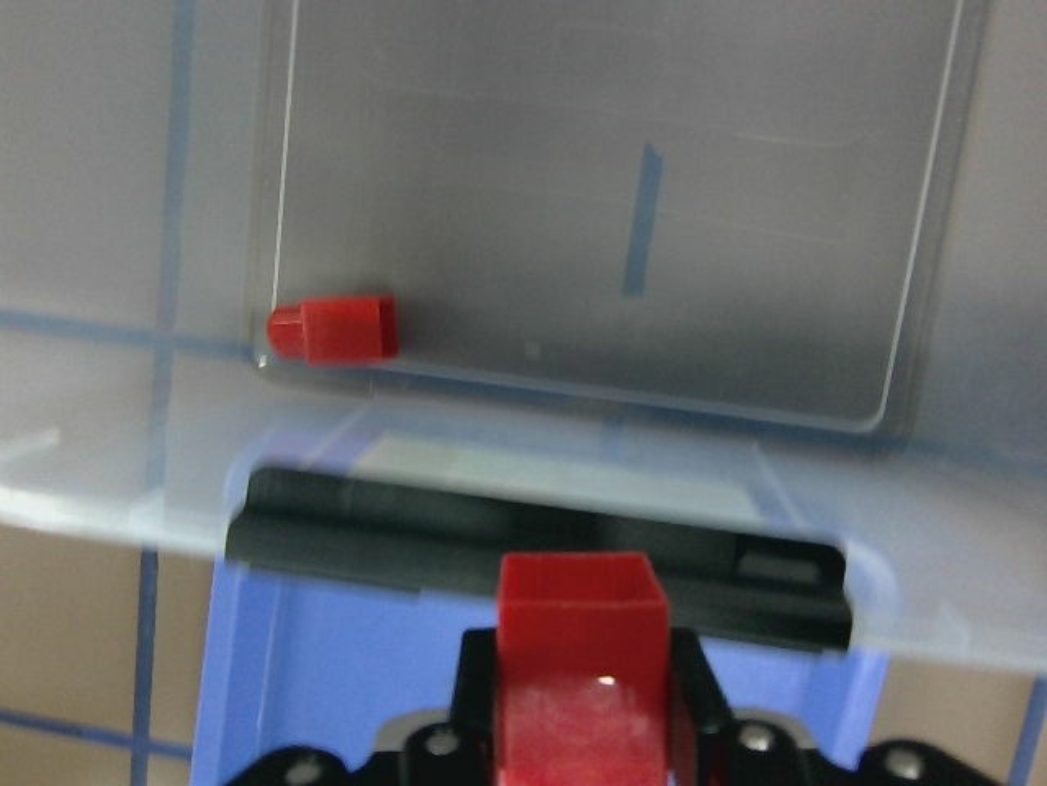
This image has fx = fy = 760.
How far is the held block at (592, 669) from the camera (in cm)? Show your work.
Real size ≈ 3.1 cm
Opposite edges: (499, 669), (666, 669)
Size in the image = 666 - 499 = 167 px
Depth = focal length × real size / size in the image = 760 × 3.1 / 167 = 14.1 cm
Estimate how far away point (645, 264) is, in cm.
36.5
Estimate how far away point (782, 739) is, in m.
0.113
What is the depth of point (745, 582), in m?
0.212
